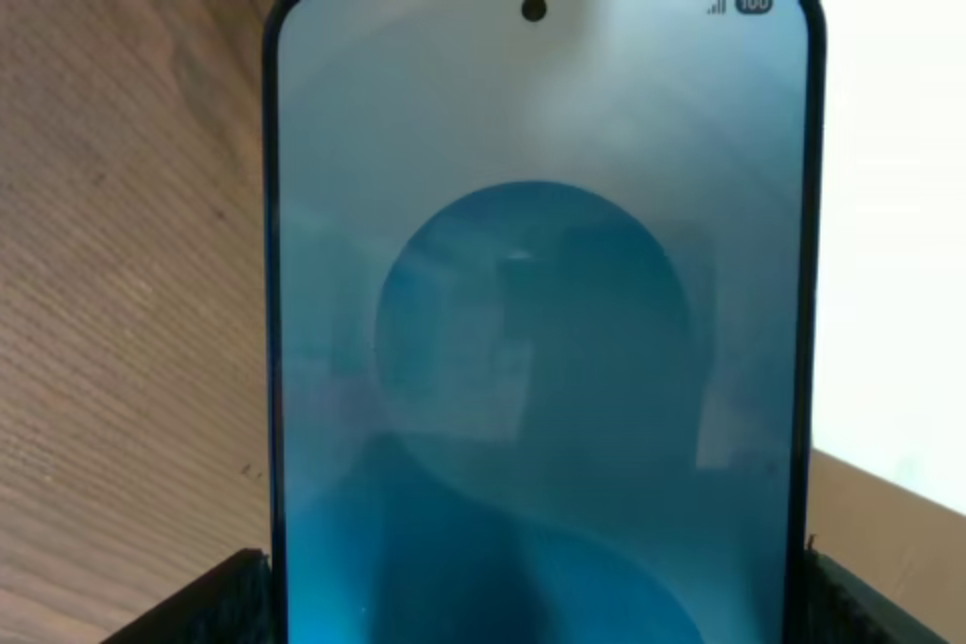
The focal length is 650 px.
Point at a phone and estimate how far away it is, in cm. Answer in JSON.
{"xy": [543, 157], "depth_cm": 8.2}
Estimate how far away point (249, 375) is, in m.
0.27
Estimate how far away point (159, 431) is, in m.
0.25
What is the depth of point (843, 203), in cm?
55.2
